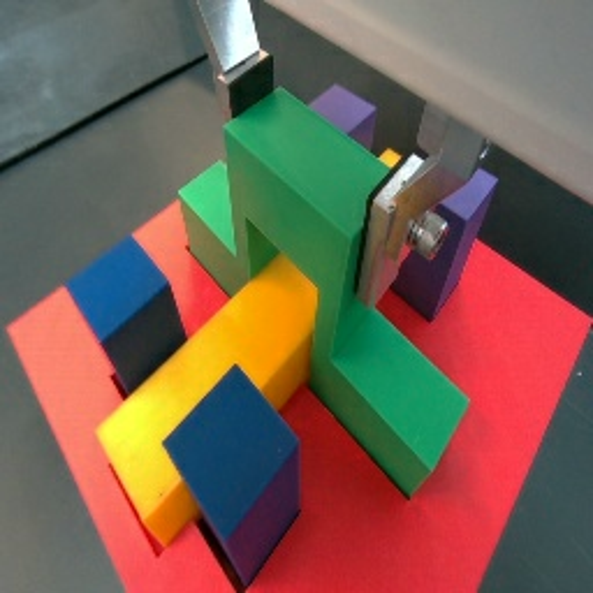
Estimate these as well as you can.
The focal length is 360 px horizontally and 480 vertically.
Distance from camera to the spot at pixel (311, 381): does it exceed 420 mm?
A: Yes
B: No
B: No

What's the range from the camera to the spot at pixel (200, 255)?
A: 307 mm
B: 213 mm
B: 213 mm

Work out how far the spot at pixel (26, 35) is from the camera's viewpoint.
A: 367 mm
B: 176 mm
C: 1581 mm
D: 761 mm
A: 367 mm

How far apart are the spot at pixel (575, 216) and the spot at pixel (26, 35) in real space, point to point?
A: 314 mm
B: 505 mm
B: 505 mm

